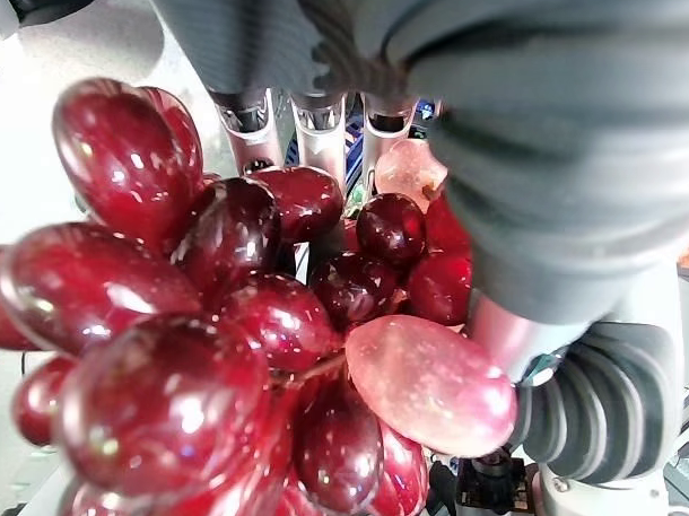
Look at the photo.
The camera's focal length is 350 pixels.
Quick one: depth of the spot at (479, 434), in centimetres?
7.1 centimetres.
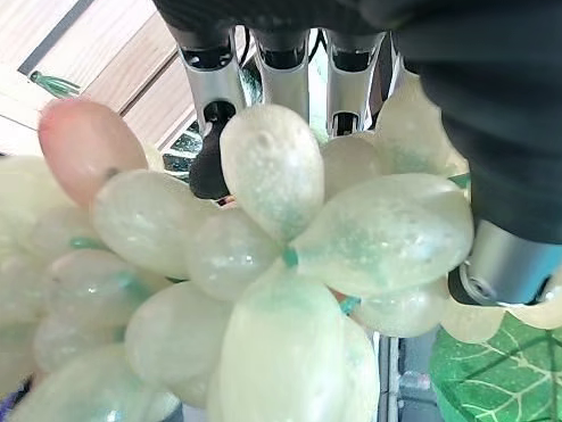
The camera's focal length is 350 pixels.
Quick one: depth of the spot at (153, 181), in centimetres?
10.0 centimetres.
